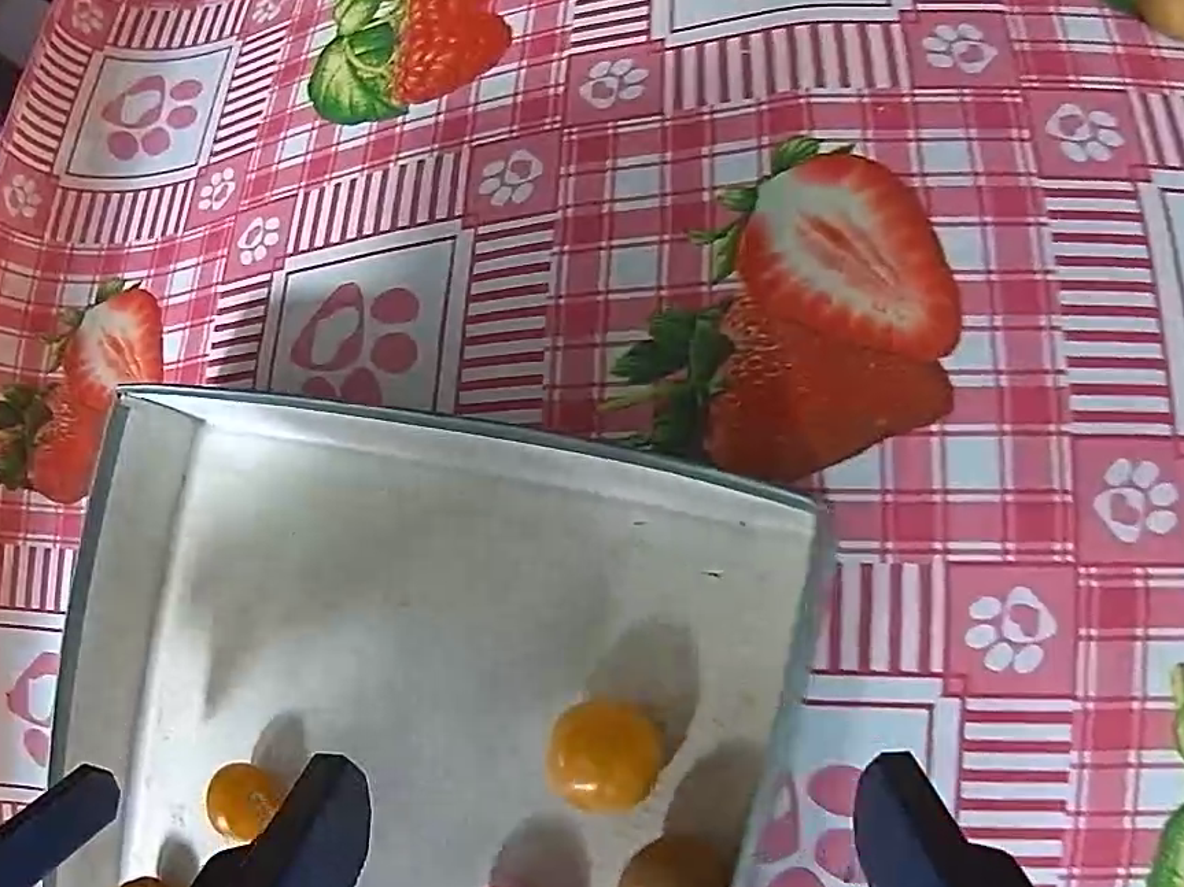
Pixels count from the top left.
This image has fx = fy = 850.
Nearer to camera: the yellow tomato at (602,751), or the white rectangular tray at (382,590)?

the yellow tomato

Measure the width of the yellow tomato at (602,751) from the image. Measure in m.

0.024 metres

